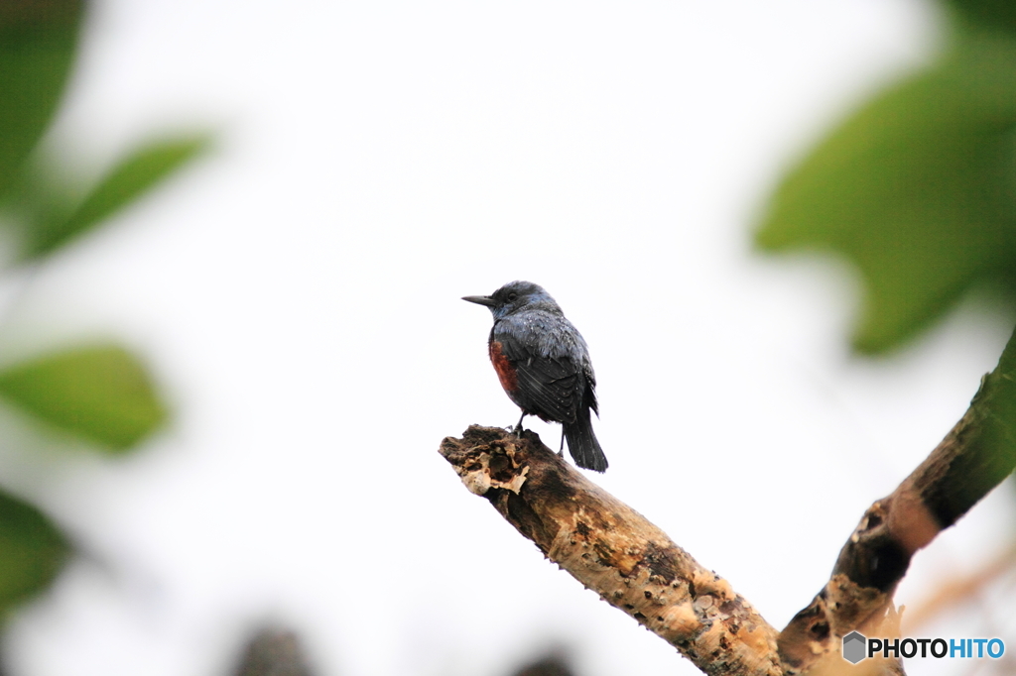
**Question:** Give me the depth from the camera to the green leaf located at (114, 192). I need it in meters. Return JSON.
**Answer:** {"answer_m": 0.547}

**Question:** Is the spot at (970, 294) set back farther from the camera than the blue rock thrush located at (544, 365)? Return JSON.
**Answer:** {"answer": false}

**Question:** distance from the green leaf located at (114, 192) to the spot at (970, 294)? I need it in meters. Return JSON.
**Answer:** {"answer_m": 0.350}

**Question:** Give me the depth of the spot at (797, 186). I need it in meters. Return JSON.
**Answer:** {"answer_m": 0.425}

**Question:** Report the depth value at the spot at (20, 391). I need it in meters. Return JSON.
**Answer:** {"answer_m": 0.548}

